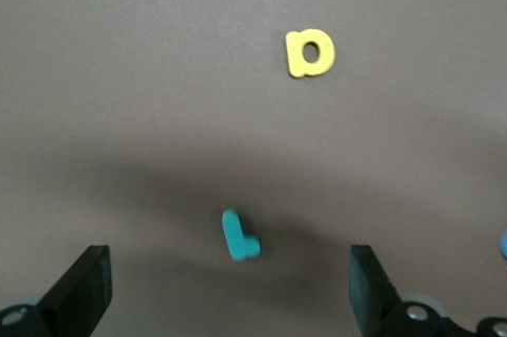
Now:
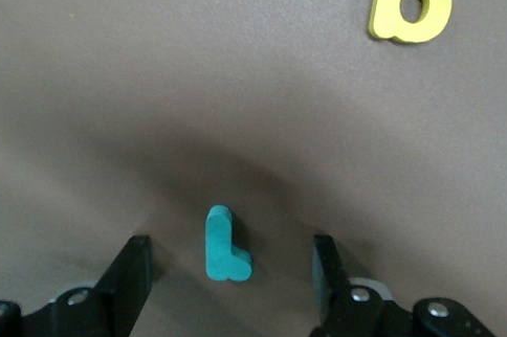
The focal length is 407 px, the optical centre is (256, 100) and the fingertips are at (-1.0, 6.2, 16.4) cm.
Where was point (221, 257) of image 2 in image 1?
[237, 243]
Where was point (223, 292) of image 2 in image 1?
[245, 268]
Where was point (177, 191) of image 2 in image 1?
[198, 198]
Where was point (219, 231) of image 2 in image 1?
[232, 227]
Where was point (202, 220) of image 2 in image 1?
[220, 220]
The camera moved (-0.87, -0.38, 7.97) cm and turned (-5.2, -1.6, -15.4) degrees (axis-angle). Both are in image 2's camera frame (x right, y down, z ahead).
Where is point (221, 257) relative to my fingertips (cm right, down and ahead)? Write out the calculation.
Match in image 1: (237, 243)
Lens distortion: small
Without the rotation = (237, 243) rotated by (5.2, 1.6, 15.4) degrees = (217, 195)
Disparity in y = 195 - 257 = -62 px
Pixels from centre = 195 - 100 = 95 px
Depth = (focal length * move down - pixels from centre * move ahead) / disparity = (407 * (-0.38) - 95 * 7.97) / (-62) = (-154.66 - 757.15) / (-62) = -911.81 / (-62) = 14.7 cm
Right of the camera = (x - centre x) * depth / focal length = (221 - 256) * 14.7 / 407 = -1.3 cm
Down from the camera = (y - centre y) * depth / focal length = (257 - 100) * 14.7 / 407 = 5.7 cm
From the fingertips = (right, down, depth) - fingertips = (-1.3, 5.7, 14.7) - (-1.0, 6.2, 16.4) = (-0.3, -0.5, -1.7) cm
Between the fingers? yes
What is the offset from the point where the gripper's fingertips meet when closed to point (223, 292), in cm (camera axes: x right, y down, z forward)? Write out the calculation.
Match in image 1: (245, 268)
Lens distortion: small
Without the rotation = (245, 268) rotated by (5.2, 1.6, 15.4) degrees = (218, 219)
Disparity in y = 219 - 292 = -73 px
Pixels from centre = 219 - 100 = 119 px
Depth = (focal length * move down - pixels from centre * move ahead) / disparity = (407 * (-0.38) - 119 * 7.97) / (-73) = (-154.66 - 948.43) / (-73) = -1103.09 / (-73) = 15.1 cm
Right of the camera = (x - centre x) * depth / focal length = (223 - 256) * 15.1 / 407 = -1.2 cm
Down from the camera = (y - centre y) * depth / focal length = (292 - 100) * 15.1 / 407 = 7.1 cm
From the fingertips = (right, down, depth) - fingertips = (-1.2, 7.1, 15.1) - (-1.0, 6.2, 16.4) = (-0.2, 0.9, -1.3) cm
Between the fingers? yes
